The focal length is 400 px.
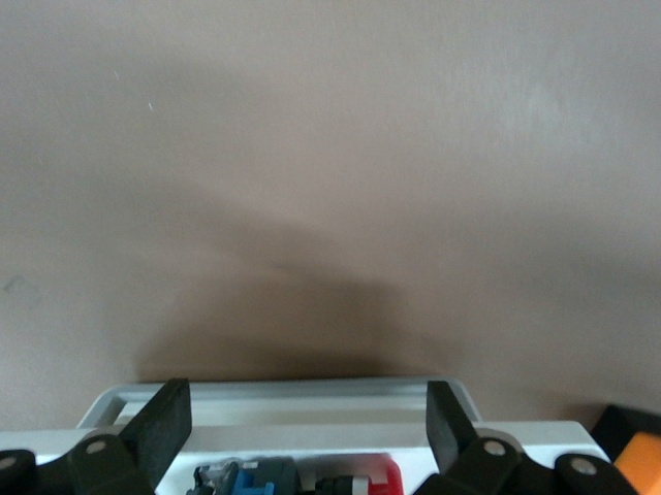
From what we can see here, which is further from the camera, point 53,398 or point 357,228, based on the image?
point 53,398

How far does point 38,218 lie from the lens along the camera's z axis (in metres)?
0.274

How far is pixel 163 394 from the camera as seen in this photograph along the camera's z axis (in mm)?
135

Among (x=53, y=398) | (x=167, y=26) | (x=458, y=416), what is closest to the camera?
(x=458, y=416)

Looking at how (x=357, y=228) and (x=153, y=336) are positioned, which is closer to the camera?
(x=357, y=228)

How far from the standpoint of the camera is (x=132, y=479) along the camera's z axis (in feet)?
0.279

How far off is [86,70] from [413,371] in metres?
0.309

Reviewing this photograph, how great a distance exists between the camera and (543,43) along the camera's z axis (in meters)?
0.233

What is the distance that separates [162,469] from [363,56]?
0.227 meters

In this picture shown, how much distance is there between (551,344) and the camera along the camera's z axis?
31.4cm

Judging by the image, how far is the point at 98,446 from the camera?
103 millimetres

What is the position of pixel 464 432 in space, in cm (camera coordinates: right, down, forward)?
(3.8, 5.3, 11.6)

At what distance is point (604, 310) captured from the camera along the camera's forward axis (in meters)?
0.302

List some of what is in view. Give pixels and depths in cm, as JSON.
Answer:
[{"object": "drawer", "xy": [289, 398], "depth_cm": 30.9}, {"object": "red button", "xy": [391, 479], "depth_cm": 16.9}]

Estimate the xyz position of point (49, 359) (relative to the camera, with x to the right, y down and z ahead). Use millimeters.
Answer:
(-229, 87, 319)

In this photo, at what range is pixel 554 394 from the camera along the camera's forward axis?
0.333 m

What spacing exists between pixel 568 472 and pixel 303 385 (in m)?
0.240

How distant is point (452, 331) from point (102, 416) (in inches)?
10.52
